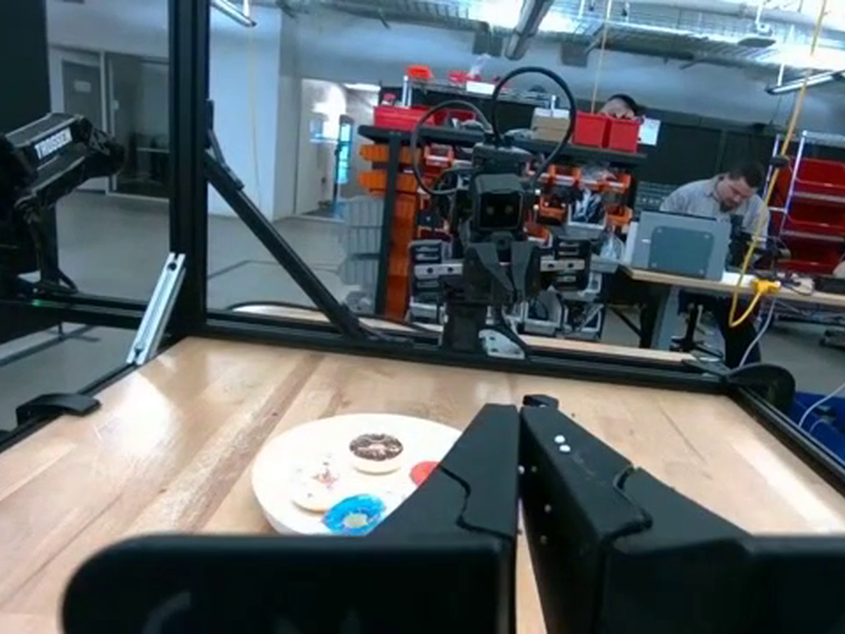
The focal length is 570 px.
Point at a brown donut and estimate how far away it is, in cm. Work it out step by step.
Location: (377, 448)
Edges: (349, 447), (402, 447)
Span in pixels = 402 - 349 = 53 px
True span ~ 4.4 cm
Distance = focal length * true span / span in pixels = 570 * 4.4 / 53 = 47.3 cm
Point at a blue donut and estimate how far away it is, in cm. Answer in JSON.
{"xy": [354, 516], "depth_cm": 37.9}
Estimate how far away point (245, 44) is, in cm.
463.3
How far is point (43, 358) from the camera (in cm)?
243.3
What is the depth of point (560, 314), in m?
2.23
